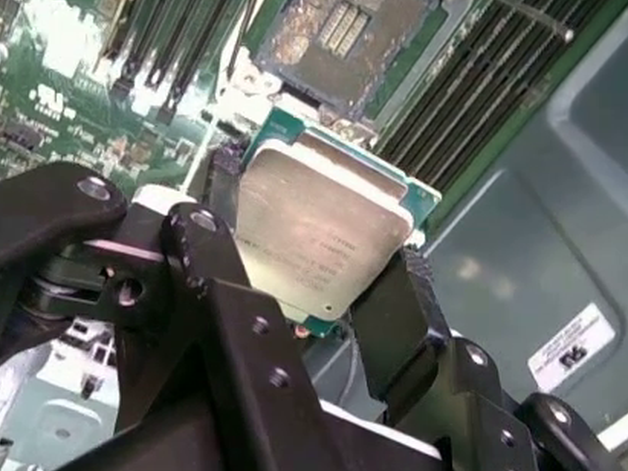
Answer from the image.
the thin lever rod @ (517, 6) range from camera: 0.245 m
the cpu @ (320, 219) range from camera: 0.147 m
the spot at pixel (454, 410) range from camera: 0.105 m
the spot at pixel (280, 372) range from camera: 0.081 m
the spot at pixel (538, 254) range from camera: 0.231 m
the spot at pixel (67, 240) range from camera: 0.095 m
